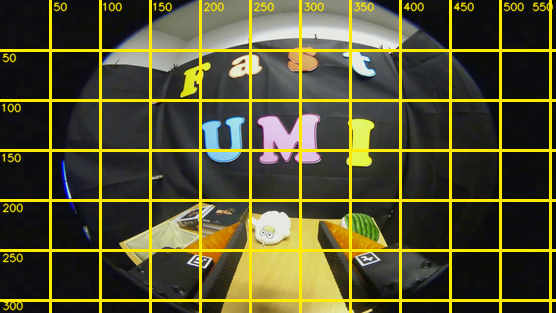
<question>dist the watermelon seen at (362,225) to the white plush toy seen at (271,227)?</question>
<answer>35.6 centimetres</answer>
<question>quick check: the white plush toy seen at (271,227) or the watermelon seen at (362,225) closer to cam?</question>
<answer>the watermelon</answer>
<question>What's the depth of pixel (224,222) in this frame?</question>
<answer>54.0 centimetres</answer>
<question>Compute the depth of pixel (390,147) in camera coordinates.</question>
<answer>75.6 centimetres</answer>
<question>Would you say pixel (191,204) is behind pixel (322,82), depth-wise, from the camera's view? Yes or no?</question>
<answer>yes</answer>
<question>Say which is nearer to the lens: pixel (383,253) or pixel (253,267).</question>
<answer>pixel (383,253)</answer>
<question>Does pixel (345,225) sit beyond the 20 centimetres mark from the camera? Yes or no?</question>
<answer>yes</answer>
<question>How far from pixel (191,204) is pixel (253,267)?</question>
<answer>94.6 centimetres</answer>
